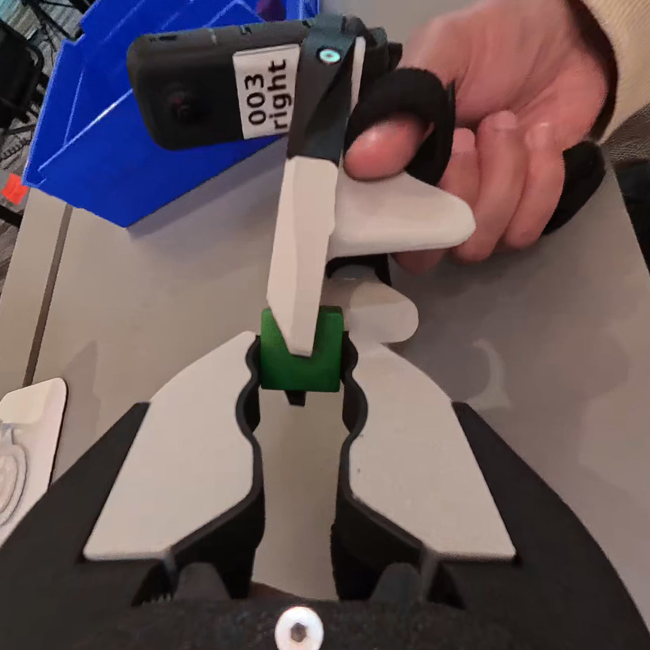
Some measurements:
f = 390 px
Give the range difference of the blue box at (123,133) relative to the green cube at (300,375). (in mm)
216
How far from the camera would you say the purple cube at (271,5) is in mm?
403
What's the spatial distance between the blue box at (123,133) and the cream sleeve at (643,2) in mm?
335
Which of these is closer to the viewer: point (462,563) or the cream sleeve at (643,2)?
point (462,563)
